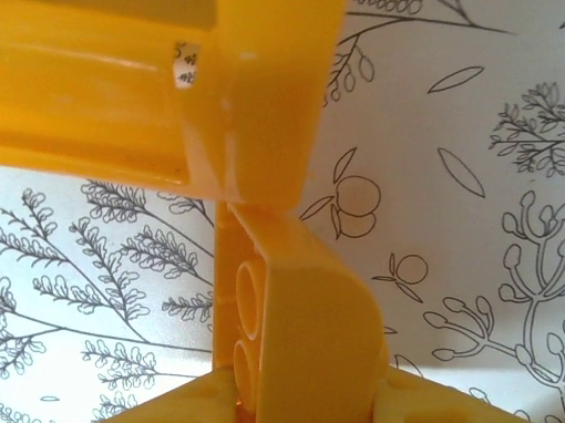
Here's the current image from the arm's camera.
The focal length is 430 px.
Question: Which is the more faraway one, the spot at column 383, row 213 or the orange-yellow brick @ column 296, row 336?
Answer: spot at column 383, row 213

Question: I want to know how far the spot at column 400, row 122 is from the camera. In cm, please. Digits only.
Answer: 8.7

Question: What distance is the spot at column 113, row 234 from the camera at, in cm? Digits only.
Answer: 9.8

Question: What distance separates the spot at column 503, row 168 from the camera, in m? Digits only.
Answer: 0.087

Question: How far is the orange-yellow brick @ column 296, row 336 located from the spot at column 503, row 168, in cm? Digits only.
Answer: 5.7

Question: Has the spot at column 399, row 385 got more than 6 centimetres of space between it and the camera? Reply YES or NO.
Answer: YES

